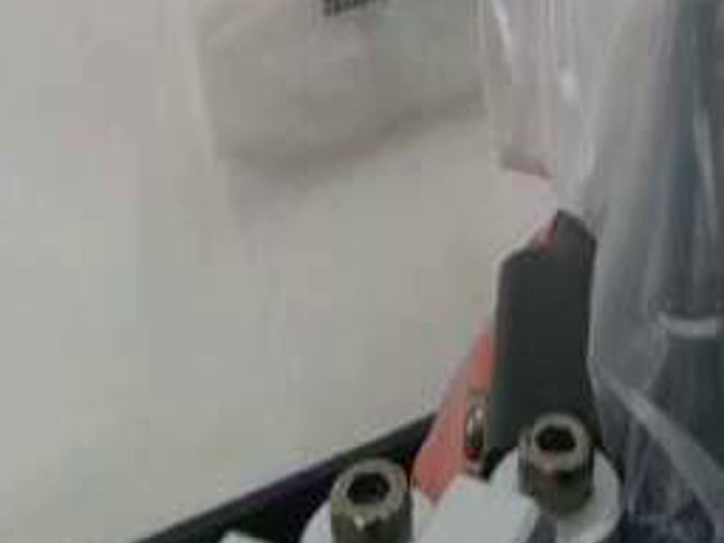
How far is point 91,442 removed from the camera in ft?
1.825

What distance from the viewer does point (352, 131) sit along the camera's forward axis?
50.9 centimetres

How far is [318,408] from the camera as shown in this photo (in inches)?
23.27

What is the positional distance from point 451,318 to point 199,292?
15.6 centimetres

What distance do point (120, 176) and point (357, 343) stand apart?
16.0 centimetres

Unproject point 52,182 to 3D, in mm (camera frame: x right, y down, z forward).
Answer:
(-148, -34, 492)

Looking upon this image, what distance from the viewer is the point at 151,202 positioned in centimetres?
50.9

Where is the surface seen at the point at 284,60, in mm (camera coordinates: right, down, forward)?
(-36, -79, 475)

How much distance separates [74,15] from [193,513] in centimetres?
24.3

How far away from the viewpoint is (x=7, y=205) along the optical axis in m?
0.491

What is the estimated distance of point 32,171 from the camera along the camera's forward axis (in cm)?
48.7

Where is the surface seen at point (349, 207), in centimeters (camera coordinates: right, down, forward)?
(-0.4, -2.8, 54.2)

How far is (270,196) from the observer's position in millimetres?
524

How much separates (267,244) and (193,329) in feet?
0.178

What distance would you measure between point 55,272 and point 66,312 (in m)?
0.019

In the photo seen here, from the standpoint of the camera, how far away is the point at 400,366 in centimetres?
59.6

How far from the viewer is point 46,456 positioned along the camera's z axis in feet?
1.810

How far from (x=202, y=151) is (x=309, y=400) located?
0.470 feet
